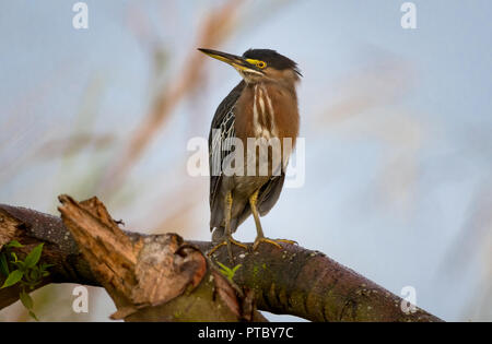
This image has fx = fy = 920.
How much jaw opening does the bird require? A rough figure will do. -> About 11 centimeters
Depth reading at the bird? A rough figure will do. -> About 118 centimeters
